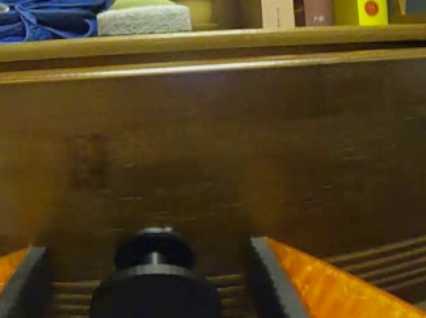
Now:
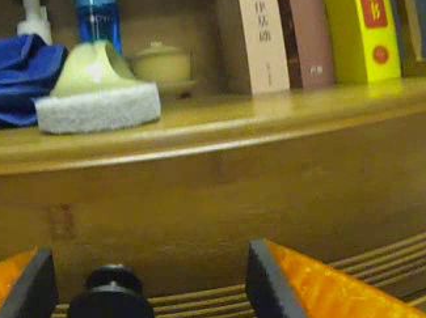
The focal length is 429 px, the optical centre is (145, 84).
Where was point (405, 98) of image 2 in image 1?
[383, 26]
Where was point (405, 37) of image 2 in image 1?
out of view
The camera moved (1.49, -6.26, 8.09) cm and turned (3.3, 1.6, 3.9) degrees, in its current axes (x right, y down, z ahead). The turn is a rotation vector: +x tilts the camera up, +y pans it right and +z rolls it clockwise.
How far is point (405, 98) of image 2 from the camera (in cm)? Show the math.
Match in image 1: (383, 26)
Lens distortion: too large to triangulate
Estimated depth ~ 25.4 cm
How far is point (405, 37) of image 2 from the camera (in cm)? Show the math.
Match in image 1: out of view, so can't triangulate
Estimated depth ~ 36.9 cm
